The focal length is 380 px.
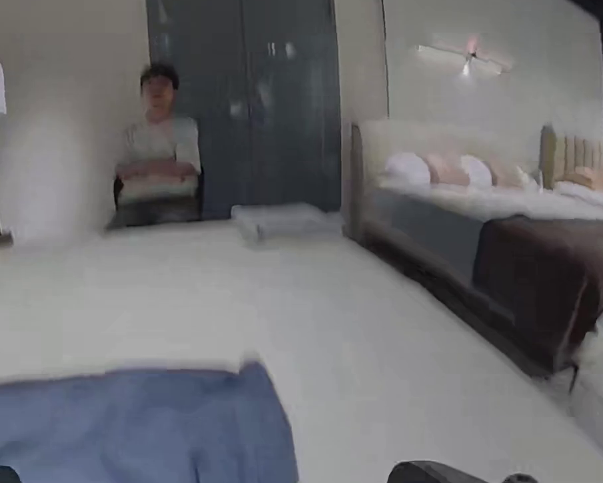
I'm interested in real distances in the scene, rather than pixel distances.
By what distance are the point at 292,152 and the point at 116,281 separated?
2335 millimetres

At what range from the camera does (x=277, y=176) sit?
116.76 inches

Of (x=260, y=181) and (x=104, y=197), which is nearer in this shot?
(x=104, y=197)

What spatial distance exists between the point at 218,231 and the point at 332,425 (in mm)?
927

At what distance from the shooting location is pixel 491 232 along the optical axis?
1.655 metres

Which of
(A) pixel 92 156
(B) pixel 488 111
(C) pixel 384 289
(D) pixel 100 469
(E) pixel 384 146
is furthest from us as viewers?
(B) pixel 488 111

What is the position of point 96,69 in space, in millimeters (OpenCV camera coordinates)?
(-1389, -1299, 2301)

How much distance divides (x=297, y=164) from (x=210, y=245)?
2.026 m

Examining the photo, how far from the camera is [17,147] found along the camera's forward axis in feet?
7.190

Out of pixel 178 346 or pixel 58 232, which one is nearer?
pixel 178 346

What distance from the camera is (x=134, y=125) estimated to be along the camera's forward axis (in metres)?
1.771

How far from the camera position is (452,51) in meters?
3.113

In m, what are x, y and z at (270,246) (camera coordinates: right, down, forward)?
(-0.085, 0.014, 1.058)

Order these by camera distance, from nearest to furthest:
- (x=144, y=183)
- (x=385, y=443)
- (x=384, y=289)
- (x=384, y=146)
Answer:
(x=385, y=443) → (x=384, y=289) → (x=144, y=183) → (x=384, y=146)

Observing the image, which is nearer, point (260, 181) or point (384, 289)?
point (384, 289)

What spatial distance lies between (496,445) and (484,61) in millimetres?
3823

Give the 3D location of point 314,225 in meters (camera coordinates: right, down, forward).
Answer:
(0.037, -0.045, 1.101)

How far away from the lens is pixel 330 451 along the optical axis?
36.1 centimetres

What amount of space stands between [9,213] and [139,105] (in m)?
1.289

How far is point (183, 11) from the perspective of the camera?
7.918 feet

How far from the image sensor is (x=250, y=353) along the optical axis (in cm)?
53.6

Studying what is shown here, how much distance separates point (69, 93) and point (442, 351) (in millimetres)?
2815

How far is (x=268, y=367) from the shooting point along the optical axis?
505 mm
